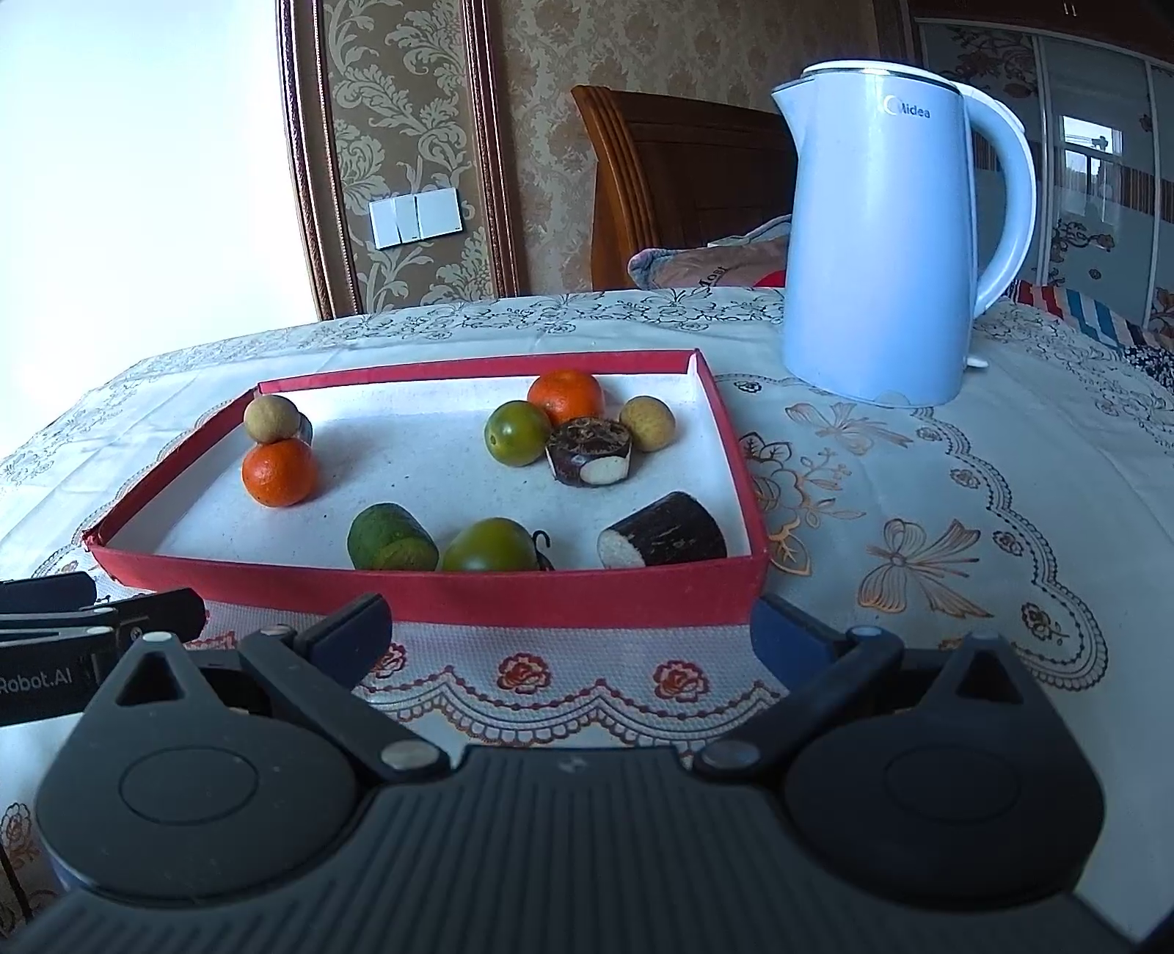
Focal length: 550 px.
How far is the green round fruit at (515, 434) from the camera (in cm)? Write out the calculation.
Physical size ≈ 3.4 cm
Edge pixels: (504, 464), (528, 401)
Size in the image = sqrt((528 - 504)^2 + (464 - 401)^2) = 67 px
Distance from the camera = focal length * physical size / size in the image = 550 * 3.4 / 67 = 27.9 cm
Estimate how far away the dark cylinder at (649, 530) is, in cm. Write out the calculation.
Physical size ≈ 4.2 cm
Edge pixels: (599, 536), (716, 523)
Size in the image = sqrt((716 - 599)^2 + (536 - 523)^2) = 118 px
Distance from the camera = focal length * physical size / size in the image = 550 * 4.2 / 118 = 19.6 cm
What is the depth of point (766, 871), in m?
0.04
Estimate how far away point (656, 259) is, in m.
1.13
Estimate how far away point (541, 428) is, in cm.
27.6
